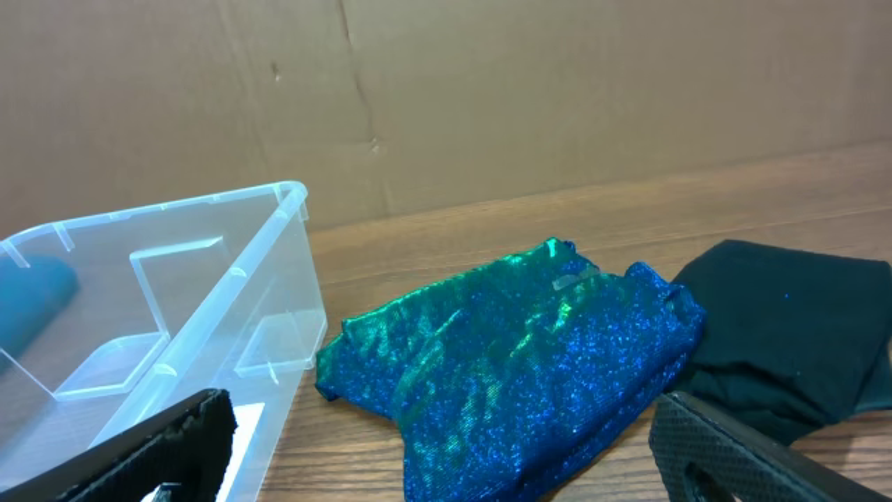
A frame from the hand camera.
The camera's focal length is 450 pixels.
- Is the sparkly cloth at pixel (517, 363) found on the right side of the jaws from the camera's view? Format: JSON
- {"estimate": true}
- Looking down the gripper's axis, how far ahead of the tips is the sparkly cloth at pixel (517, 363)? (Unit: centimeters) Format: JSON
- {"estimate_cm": 14.8}
